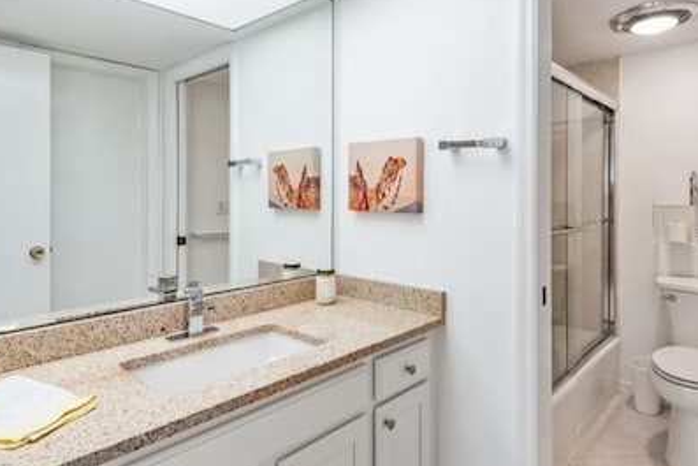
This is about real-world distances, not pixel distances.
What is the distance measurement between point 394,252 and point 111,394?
1051 millimetres

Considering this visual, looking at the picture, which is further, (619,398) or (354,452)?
(619,398)

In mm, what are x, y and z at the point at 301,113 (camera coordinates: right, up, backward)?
(-202, 557, -2012)

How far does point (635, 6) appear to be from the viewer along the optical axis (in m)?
1.94

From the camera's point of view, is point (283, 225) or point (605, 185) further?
point (605, 185)

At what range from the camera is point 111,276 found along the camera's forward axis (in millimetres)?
1559

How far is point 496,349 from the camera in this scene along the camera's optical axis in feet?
5.02

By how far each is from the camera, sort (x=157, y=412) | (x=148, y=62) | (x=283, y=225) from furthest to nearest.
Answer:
(x=283, y=225)
(x=148, y=62)
(x=157, y=412)

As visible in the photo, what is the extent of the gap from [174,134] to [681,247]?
2912 millimetres

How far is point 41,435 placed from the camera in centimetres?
96

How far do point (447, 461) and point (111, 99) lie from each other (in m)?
1.75

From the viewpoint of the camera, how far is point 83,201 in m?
1.51

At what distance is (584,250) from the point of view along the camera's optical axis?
2.59 meters

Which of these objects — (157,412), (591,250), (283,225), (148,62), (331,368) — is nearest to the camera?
(157,412)

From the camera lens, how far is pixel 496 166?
1470 millimetres

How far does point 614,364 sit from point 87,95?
10.5 ft

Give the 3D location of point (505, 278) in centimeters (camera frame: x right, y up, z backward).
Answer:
(55, -15, -148)

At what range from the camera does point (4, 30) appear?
1.32 metres

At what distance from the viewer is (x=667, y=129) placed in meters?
2.54

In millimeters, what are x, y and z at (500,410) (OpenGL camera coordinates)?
(538, -609, -1533)

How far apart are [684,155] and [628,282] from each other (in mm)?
898

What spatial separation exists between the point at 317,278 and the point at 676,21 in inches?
87.6

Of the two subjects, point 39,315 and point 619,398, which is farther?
point 619,398
